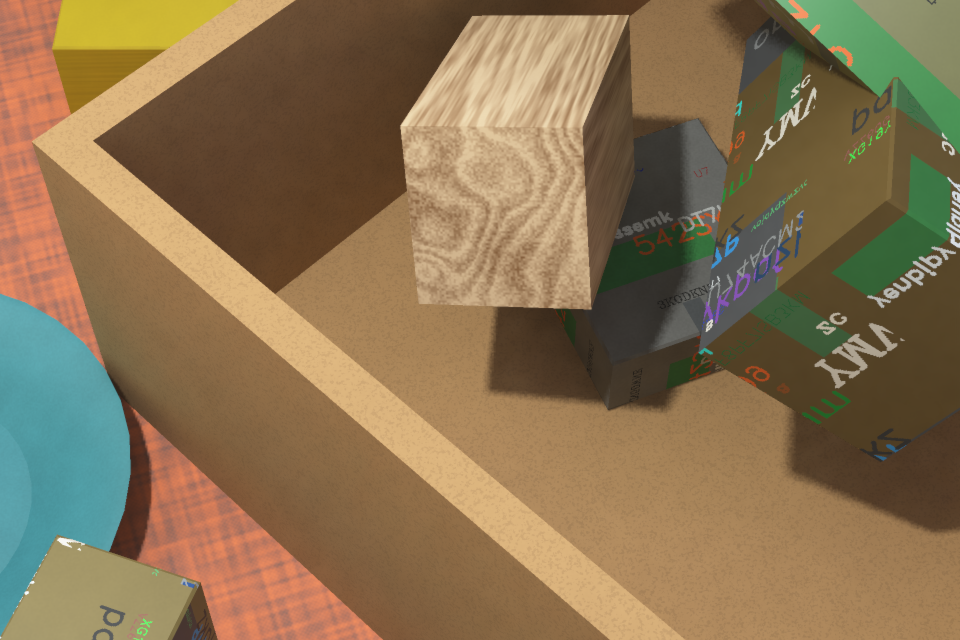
Operator: Estimate the distance from the camera to the block located at (x=521, y=161). I need it in millimeters. Number only.
Robot: 461
Operator: Which lies at a shorter distance from the camera: the point at (x=392, y=281) or the point at (x=755, y=335)?
Robot: point at (x=755, y=335)
Operator: depth of the point at (x=760, y=303)
I need it in millimeters. Number only.
Robot: 440
Operator: In three-dimensional space, how far apart are the block located at (x=521, y=161) and the point at (x=760, y=303)? I need it in millimeters. Number only.
Robot: 74
Operator: The point at (x=429, y=337) is how far from the camera? I need it in millimeters. Number only.
Robot: 559
